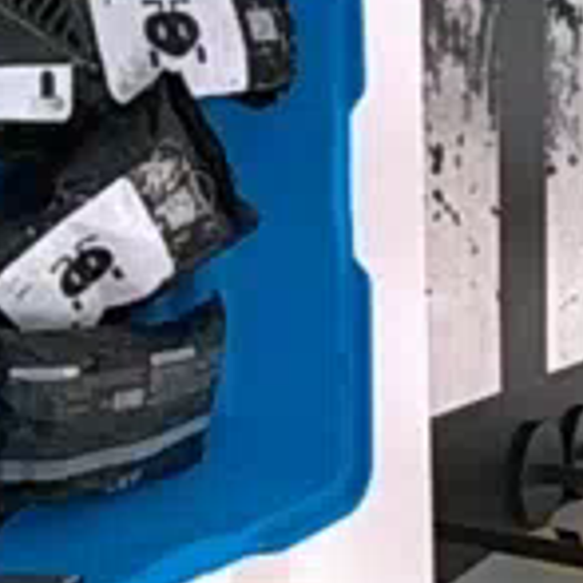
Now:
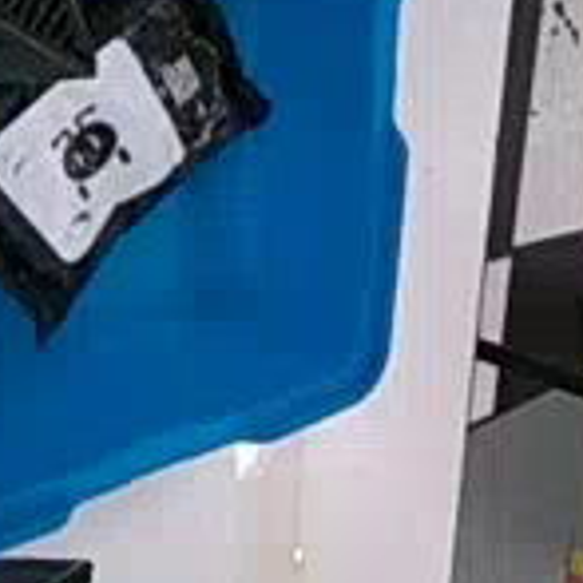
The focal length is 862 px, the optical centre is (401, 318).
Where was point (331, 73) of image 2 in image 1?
[298, 218]
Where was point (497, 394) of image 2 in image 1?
[432, 569]
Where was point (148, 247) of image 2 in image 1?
hidden
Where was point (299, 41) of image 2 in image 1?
[267, 196]
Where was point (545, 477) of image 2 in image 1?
out of view
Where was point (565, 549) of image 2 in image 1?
out of view
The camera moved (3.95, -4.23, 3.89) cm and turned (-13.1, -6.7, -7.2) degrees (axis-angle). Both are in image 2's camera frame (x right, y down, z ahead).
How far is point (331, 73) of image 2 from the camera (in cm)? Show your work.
Match in image 1: (298, 218)
Lens distortion: small
Without the rotation = (298, 218) rotated by (13.1, 6.7, 7.2) degrees = (423, 4)
Shift in x = 423 - 331 = 92 px
Pixels from centre = 423 - 401 = 22 px
Depth = (focal length * move right - pixels from centre * move ahead) / shift = (862 * 3.95 - 22 * 3.89) / 92 = (3404.9 - 85.58) / 92 = 3319.32 / 92 = 36.1 cm
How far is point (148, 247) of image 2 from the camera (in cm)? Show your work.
Match in image 1: hidden, so can't triangulate
Depth by eye: about 37.1 cm
